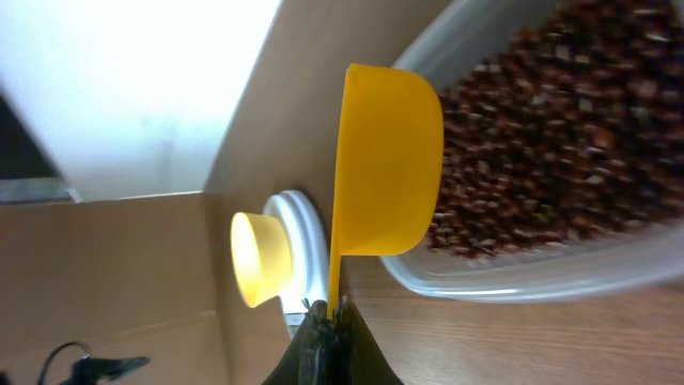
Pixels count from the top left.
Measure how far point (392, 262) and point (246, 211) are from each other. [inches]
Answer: A straight line from point (392, 262) to point (246, 211) would be 23.1 in long.
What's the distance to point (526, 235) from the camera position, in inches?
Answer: Point (526, 235) has a depth from the camera of 6.4 in.
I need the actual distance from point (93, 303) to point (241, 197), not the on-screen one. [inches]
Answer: Measured in 3D, the distance from point (93, 303) to point (241, 197) is 24.8 in.
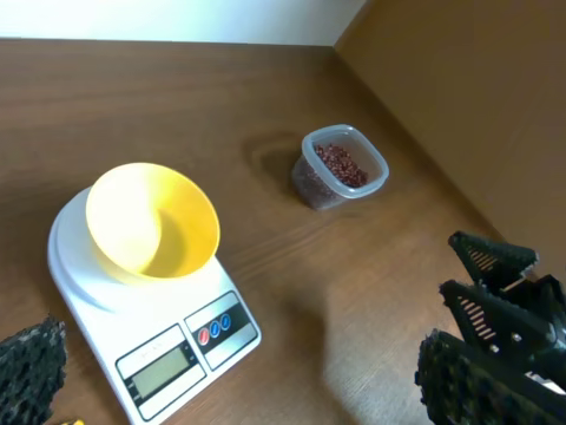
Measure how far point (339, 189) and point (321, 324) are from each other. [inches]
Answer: A straight line from point (339, 189) to point (321, 324) would be 7.2 in long.
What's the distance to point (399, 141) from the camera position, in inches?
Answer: Point (399, 141) has a depth from the camera of 36.0 in.
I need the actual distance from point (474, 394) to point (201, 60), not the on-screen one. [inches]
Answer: Measured in 3D, the distance from point (474, 394) to point (201, 60) is 26.6 in.
